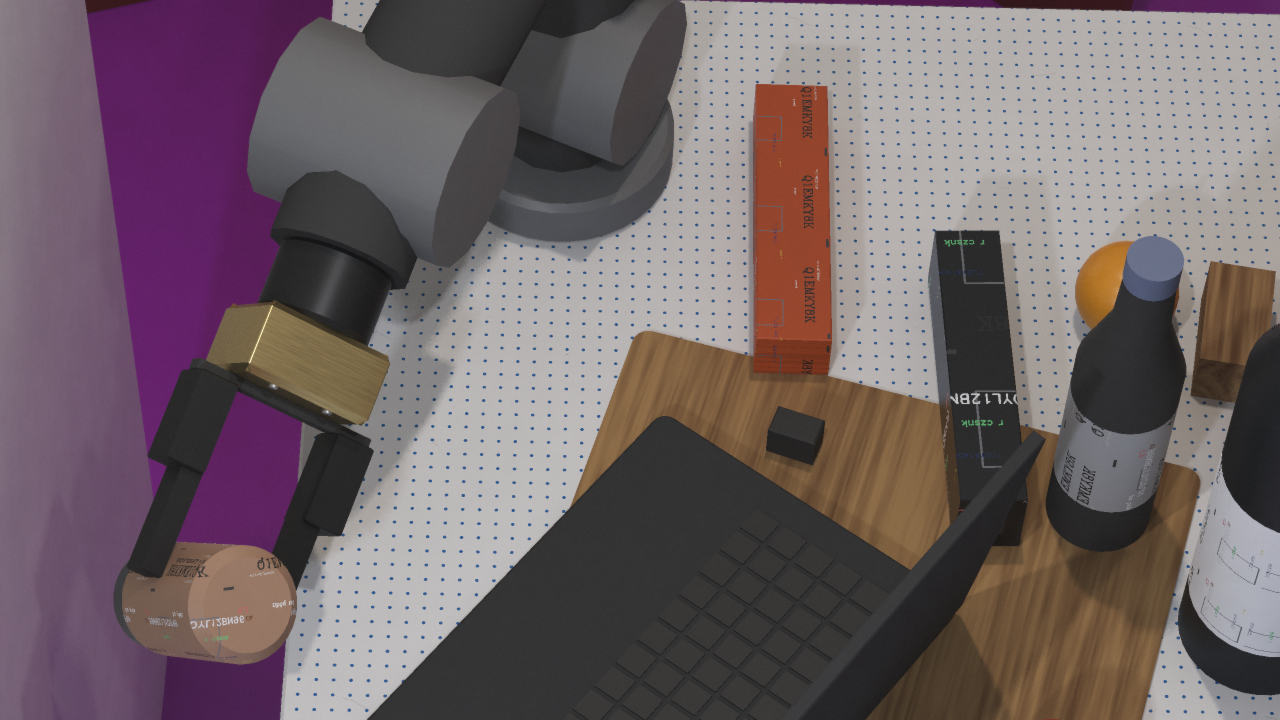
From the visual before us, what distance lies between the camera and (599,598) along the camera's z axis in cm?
203.2

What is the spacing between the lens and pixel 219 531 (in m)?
2.985

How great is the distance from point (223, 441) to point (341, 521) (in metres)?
1.096

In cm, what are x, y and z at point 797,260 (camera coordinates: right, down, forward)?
(9.2, -5.8, 214.9)

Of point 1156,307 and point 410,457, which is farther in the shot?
point 410,457

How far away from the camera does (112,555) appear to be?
254.3 centimetres

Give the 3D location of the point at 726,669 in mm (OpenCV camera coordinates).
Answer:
(47, 169, 2006)

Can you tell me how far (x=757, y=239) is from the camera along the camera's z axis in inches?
84.95

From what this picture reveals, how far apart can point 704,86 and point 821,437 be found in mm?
282

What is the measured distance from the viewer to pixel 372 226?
1.943 m

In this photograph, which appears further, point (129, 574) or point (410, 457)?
point (410, 457)

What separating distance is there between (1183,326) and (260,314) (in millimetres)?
577

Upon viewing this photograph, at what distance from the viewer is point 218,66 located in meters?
3.281

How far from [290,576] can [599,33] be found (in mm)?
394

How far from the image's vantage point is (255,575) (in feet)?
6.183

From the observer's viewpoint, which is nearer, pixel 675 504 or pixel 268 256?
pixel 675 504

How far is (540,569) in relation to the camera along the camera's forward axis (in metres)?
2.042
